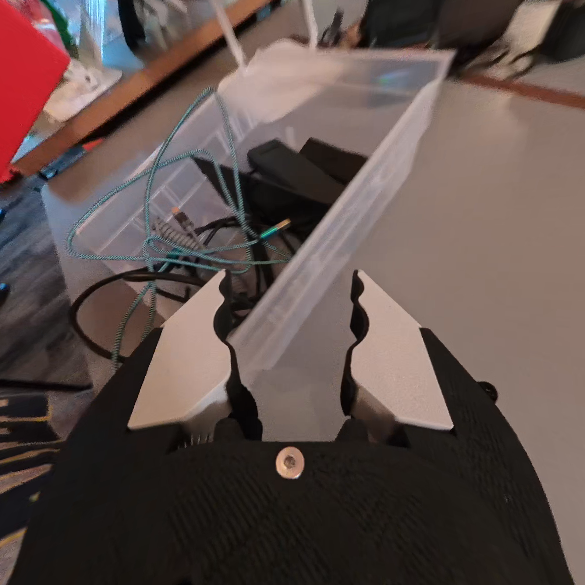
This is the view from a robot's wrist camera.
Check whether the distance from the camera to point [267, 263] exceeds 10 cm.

yes

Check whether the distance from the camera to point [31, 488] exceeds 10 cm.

yes

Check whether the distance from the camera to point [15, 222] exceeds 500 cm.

no

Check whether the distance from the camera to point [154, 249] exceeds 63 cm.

no

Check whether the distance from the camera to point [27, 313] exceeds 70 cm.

yes

